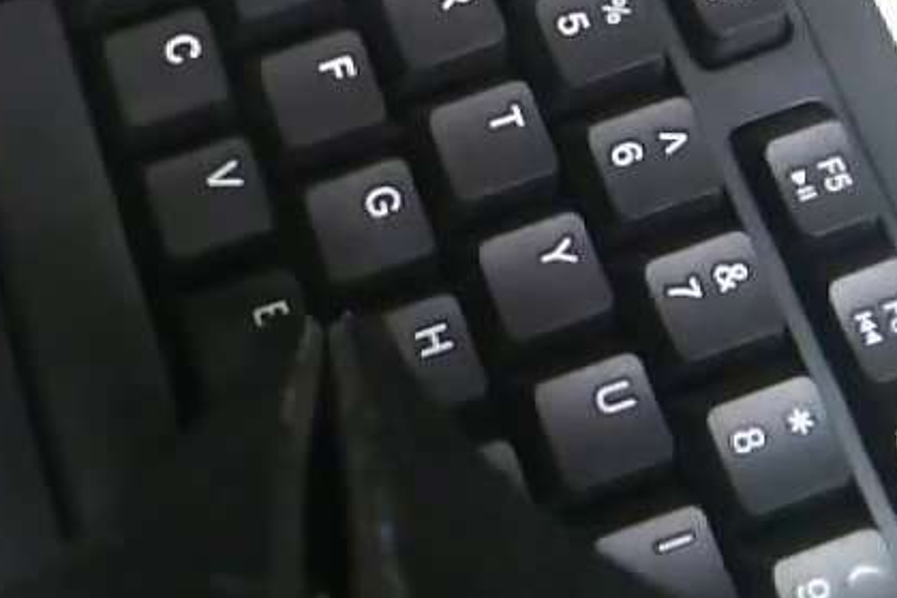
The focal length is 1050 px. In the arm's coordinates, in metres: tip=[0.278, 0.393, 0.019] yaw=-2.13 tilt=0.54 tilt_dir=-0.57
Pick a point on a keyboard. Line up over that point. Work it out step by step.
Keyboard: at (234, 11)
Spot straight below the gripper: (320, 437)
Offset right in the picture ≈ -0.013 m
Offset up in the picture ≈ 0.056 m
Picture right, in the arm's axes = (cos(yaw), sin(yaw)) = (cos(-2.13), sin(-2.13)) = (-0.531, -0.848)
Picture up, in the arm's axes = (-sin(yaw), cos(yaw)) = (0.848, -0.531)
Move = offset right × picture right + offset up × picture up = -0.013 × (-0.531, -0.848) + 0.056 × (0.848, -0.531) = (0.054, -0.019) m
New position = tip + move = (0.278, 0.393) + (0.054, -0.019) = (0.332, 0.374) m
Distance to move = √(0.054² + (-0.019)²) = 0.057 m
Already lined up (within 0.02 m)? 0.057 ≥ 0.02, so no
